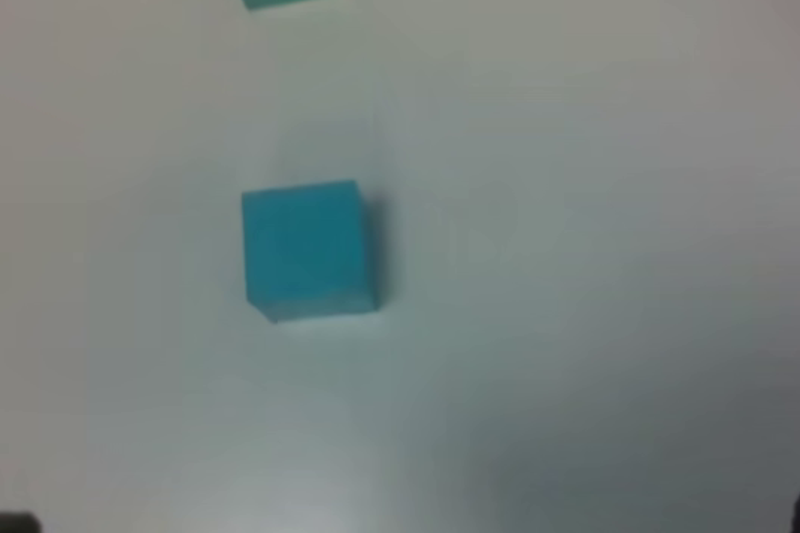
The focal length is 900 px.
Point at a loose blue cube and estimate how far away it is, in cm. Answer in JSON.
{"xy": [306, 250], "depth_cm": 29.6}
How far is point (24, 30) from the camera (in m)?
0.371
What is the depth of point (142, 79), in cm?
36.2
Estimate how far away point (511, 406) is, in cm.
31.8
